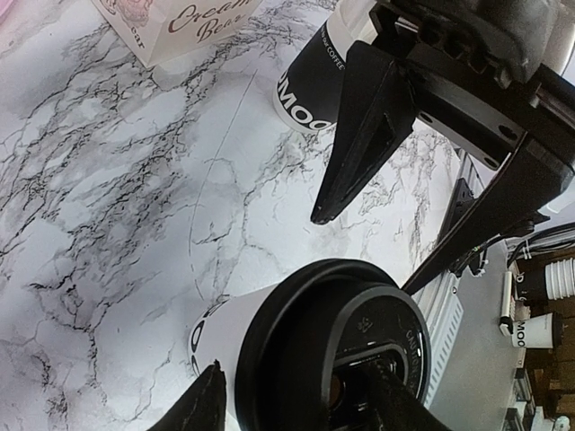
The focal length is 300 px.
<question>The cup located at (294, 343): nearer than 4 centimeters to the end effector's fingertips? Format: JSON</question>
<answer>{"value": true}</answer>
